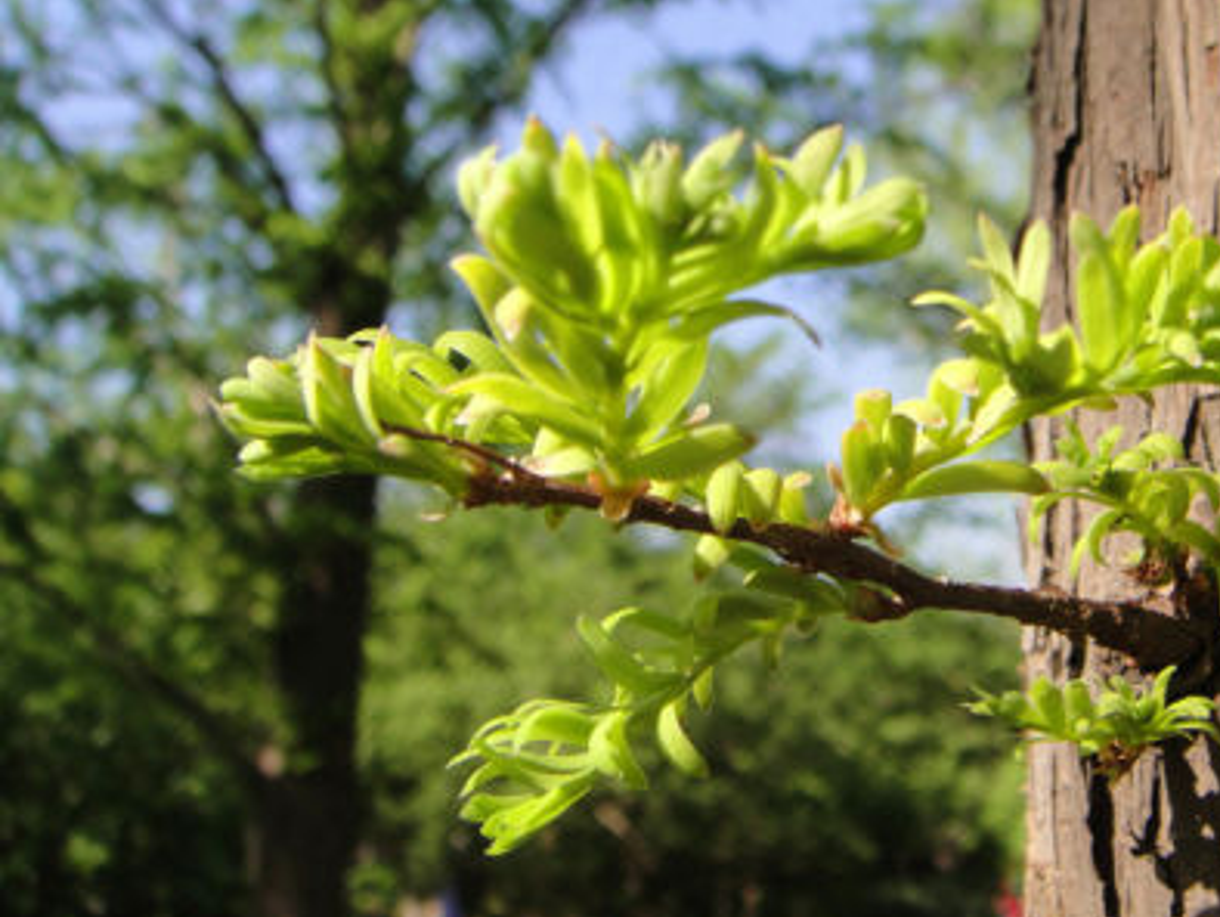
Input: The brown twig at [849, 565]: how long?
Output: approx. 10 centimeters
Input: What depth does the camera see the brown twig at [849, 565] at?
Output: approx. 20 centimeters
